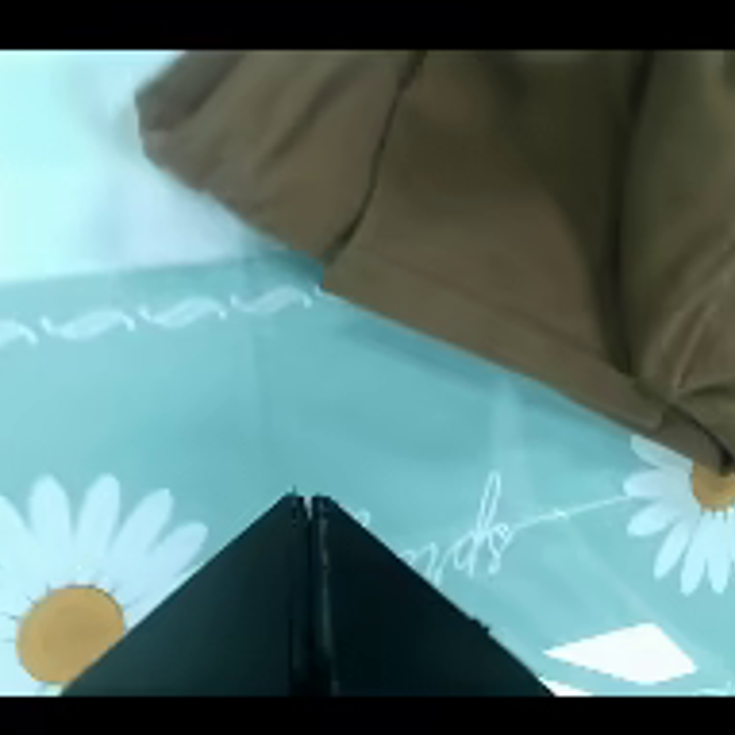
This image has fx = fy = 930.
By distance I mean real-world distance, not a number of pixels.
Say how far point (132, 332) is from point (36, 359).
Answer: 3.5cm
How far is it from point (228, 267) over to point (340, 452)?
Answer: 8.6cm
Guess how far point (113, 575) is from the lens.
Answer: 32.9cm
